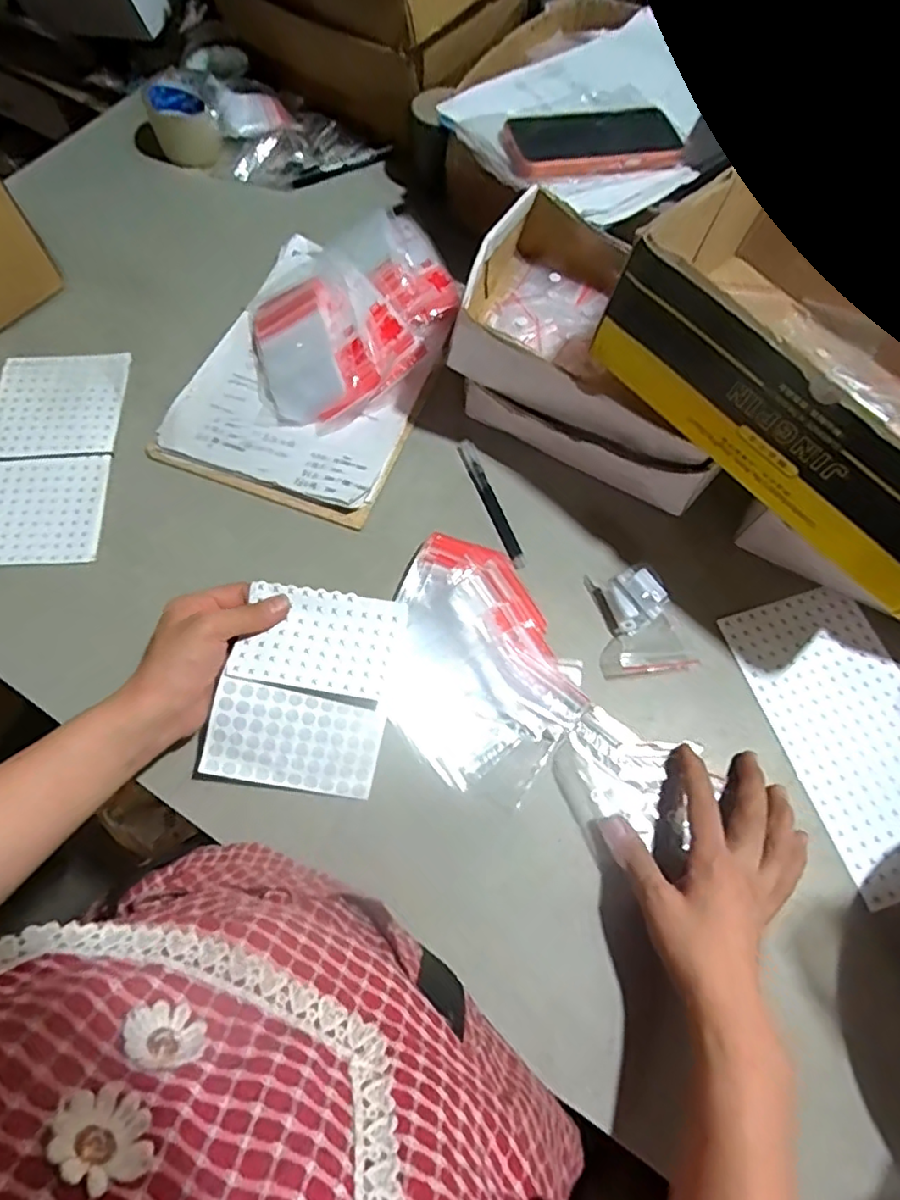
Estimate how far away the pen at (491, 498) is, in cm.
54.7
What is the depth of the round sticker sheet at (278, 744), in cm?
44.1
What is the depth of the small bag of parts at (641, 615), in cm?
49.2
